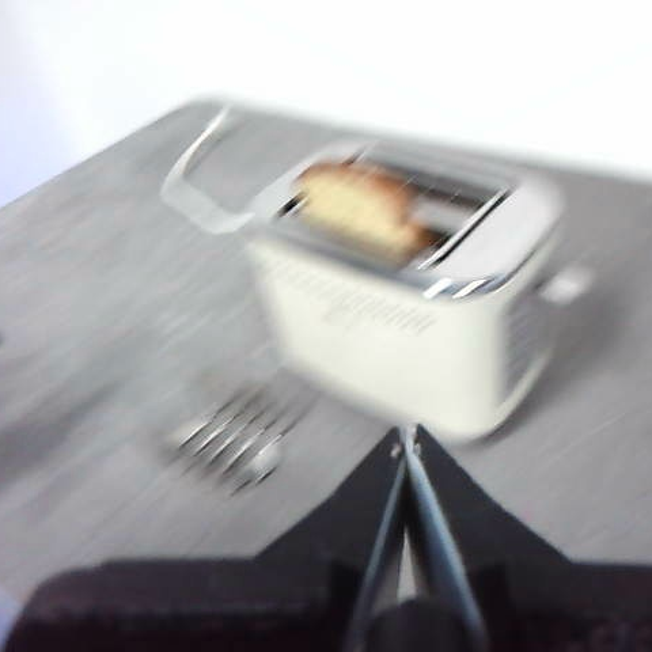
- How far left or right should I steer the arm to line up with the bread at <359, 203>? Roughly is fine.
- Looks like 4 centimetres to the left.
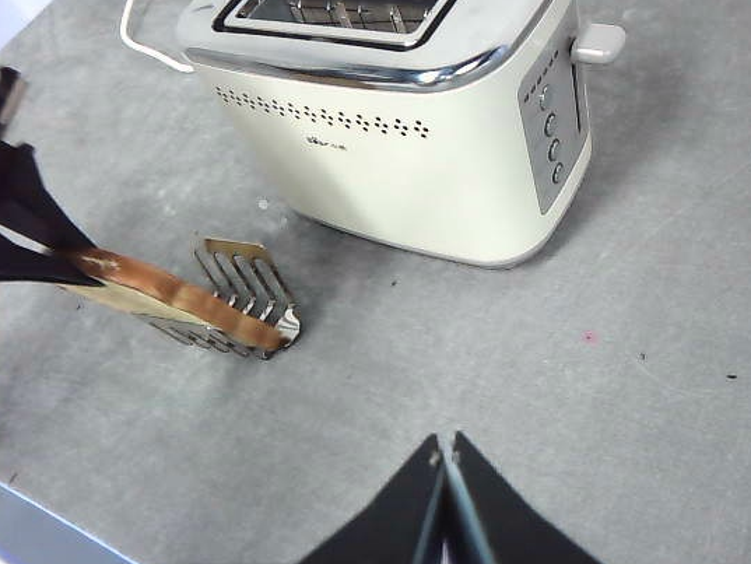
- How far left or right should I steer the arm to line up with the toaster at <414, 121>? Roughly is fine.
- Looks like 2 centimetres to the left.
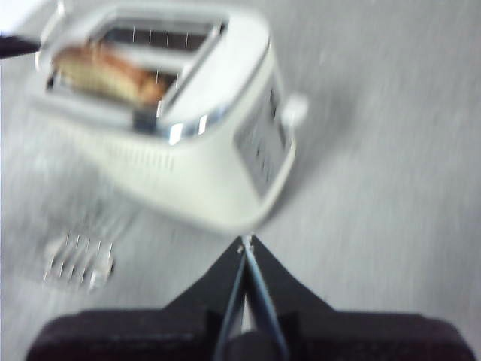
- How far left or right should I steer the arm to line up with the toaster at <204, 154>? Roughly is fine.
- Looks like 3 centimetres to the left.
